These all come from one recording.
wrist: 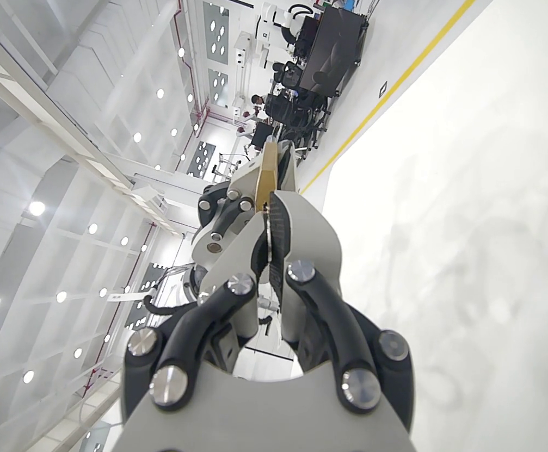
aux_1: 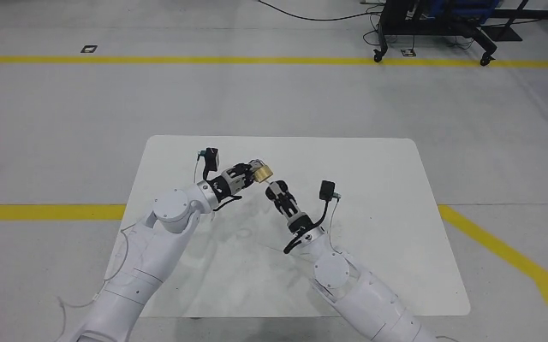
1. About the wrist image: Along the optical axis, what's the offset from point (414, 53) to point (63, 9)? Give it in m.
1.14
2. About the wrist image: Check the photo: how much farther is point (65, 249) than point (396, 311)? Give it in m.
3.81
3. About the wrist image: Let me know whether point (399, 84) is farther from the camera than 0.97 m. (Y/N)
Y
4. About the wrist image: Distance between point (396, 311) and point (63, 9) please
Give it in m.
5.26
